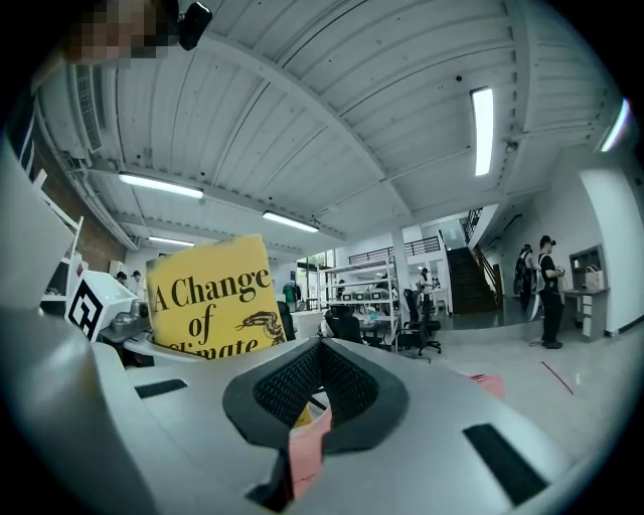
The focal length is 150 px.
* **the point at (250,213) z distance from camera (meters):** 2.90
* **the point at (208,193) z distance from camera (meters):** 1.95
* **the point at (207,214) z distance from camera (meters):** 2.71
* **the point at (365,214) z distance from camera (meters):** 3.20
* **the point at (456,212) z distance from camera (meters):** 2.40
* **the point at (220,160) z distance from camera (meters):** 1.56
